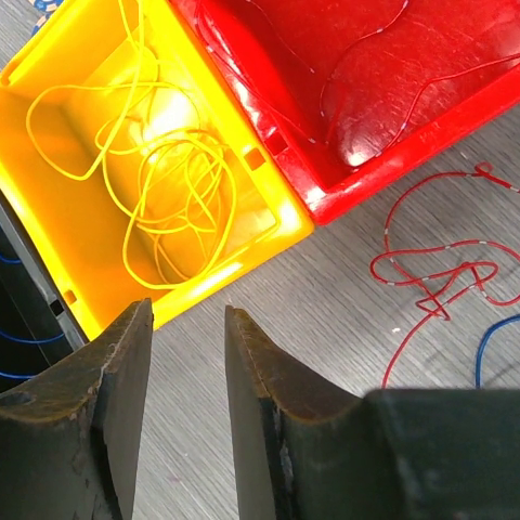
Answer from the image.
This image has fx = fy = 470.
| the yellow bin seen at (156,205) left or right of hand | left |
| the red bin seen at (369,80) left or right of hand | right |
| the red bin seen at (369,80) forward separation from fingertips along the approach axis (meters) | 0.130 |
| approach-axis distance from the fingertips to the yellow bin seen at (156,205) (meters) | 0.125 |
